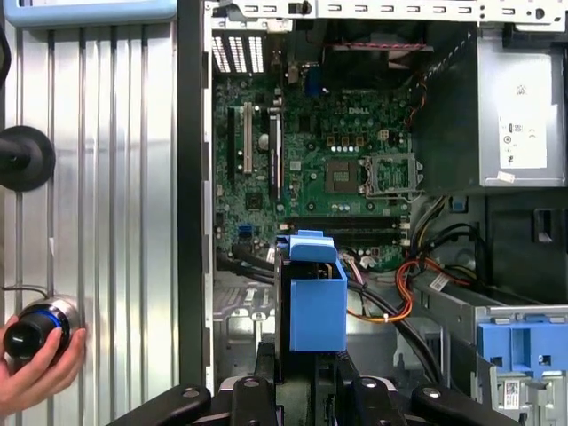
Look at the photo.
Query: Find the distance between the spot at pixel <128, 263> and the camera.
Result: About 17.7 in
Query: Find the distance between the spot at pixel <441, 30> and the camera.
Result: About 12.1 in
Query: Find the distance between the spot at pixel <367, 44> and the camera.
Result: About 11.8 in
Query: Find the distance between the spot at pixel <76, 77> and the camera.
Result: About 17.7 in
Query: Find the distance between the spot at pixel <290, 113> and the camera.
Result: About 17.4 in
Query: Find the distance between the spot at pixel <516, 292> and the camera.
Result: About 15.6 in
